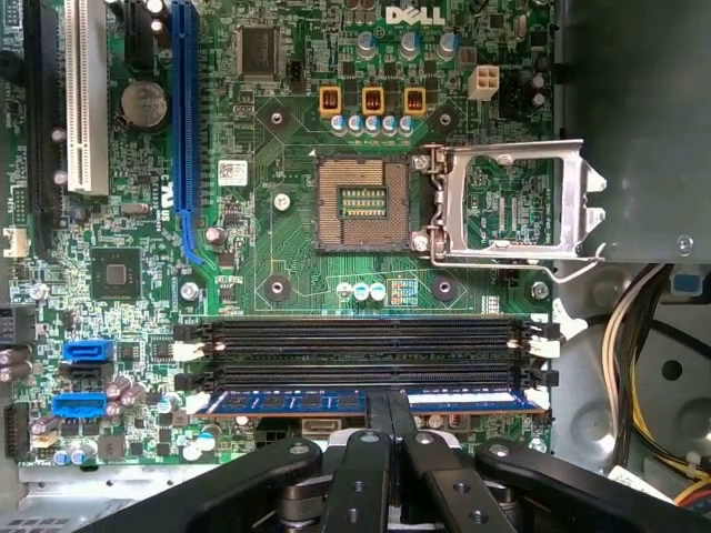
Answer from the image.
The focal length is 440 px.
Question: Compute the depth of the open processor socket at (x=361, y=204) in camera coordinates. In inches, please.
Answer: 7.7in

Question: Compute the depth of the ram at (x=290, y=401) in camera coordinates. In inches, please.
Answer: 7.2in

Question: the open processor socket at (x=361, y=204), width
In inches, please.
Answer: 1.6in

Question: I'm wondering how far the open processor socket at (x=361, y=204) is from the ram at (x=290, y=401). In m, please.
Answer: 0.090m

